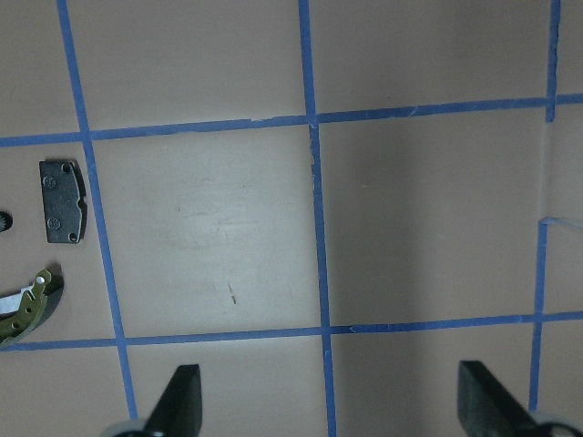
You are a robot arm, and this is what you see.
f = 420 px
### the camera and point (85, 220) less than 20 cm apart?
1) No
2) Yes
1) No

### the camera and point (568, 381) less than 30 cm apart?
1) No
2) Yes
1) No

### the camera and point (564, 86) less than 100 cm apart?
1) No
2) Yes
2) Yes

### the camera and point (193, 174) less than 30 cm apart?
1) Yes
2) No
2) No

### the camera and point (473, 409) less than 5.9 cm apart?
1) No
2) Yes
1) No

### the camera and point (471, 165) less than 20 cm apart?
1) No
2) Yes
1) No

